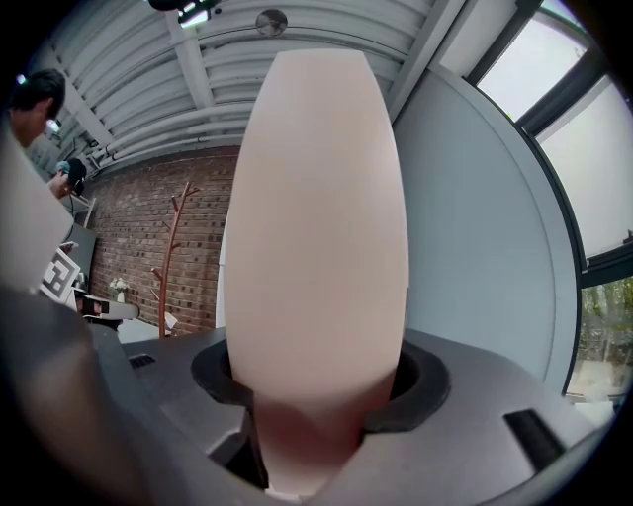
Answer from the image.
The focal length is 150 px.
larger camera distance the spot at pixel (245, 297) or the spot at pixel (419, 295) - The spot at pixel (419, 295)
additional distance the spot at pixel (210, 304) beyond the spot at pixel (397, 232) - 86.8 centimetres
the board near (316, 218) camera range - 6.3 centimetres
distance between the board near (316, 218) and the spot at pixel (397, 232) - 3.6 centimetres
